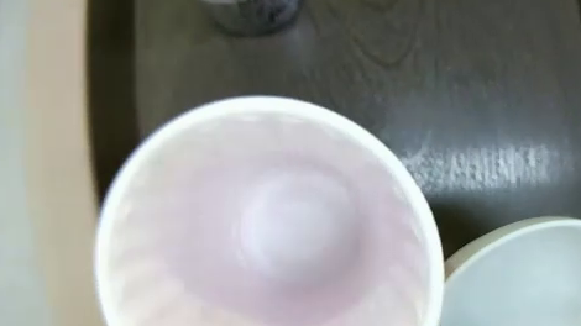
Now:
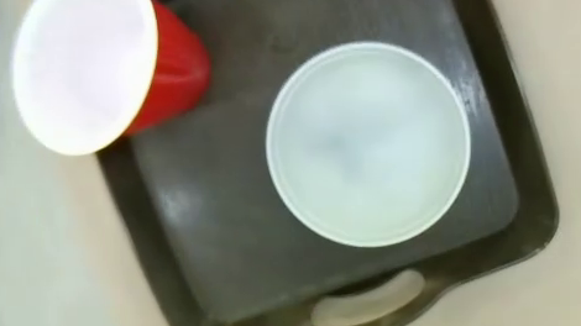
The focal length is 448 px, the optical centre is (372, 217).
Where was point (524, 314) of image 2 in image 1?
out of view
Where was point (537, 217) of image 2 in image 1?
out of view
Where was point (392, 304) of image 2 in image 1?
out of view
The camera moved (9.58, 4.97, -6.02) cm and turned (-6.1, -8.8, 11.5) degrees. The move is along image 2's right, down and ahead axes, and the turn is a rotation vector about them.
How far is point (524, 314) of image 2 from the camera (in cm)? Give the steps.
In image 1: out of view, so can't triangulate
Estimated depth ≈ 33.8 cm
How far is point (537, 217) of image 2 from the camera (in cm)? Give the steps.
In image 1: out of view, so can't triangulate
Estimated depth ≈ 28.9 cm
